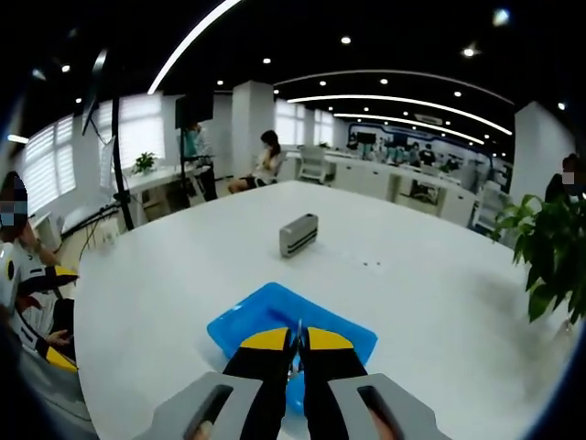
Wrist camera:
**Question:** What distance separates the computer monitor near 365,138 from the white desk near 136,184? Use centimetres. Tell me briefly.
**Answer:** Looks like 543.9 cm.

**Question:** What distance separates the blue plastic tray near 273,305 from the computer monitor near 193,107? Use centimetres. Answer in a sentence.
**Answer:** The distance is about 190.4 cm.

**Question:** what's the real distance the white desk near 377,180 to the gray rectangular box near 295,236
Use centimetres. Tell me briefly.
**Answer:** Looks like 231.2 cm.

